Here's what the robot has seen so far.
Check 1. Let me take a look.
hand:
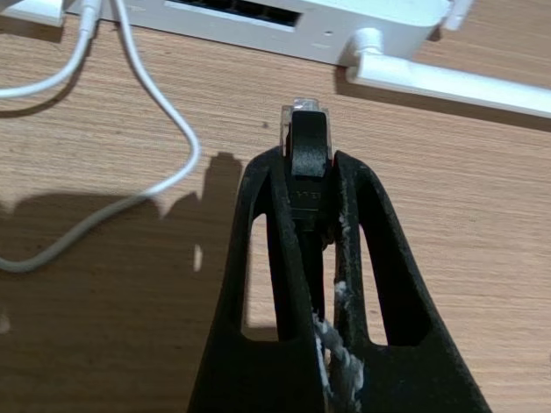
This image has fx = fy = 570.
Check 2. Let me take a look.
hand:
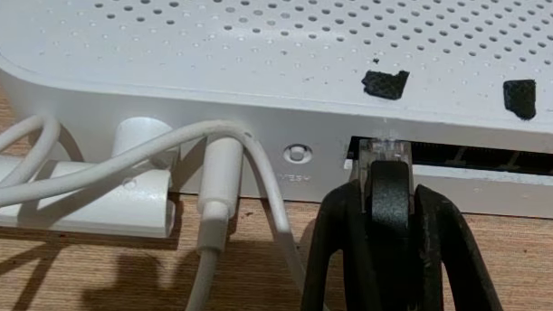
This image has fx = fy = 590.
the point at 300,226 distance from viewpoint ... 15.1 centimetres
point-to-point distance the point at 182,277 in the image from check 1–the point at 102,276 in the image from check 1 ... 2.7 centimetres
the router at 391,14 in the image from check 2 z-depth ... 14.6 centimetres
